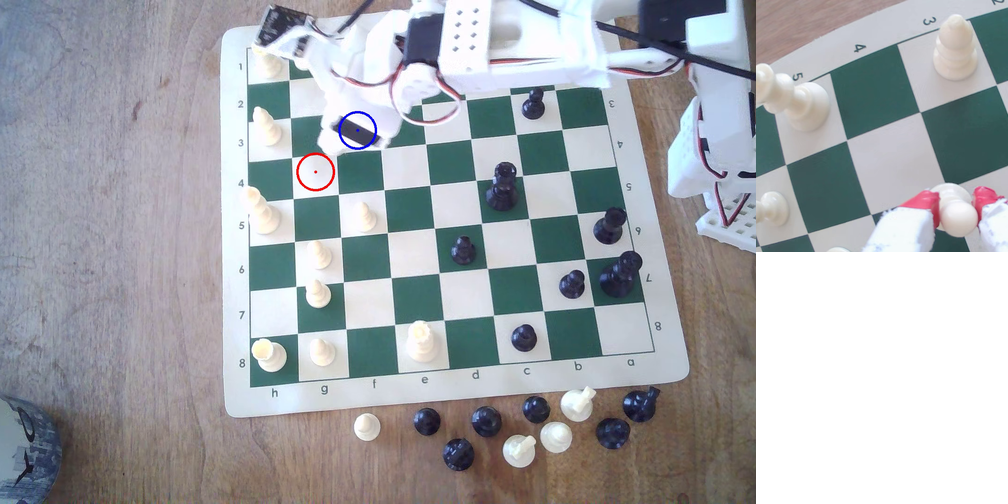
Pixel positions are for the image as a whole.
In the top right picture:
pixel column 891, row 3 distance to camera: 16.3 cm
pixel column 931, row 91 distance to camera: 15.0 cm
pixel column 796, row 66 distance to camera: 16.9 cm
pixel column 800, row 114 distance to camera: 14.9 cm
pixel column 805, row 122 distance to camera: 15.4 cm
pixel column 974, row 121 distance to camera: 14.4 cm
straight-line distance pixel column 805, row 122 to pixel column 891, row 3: 7.6 cm
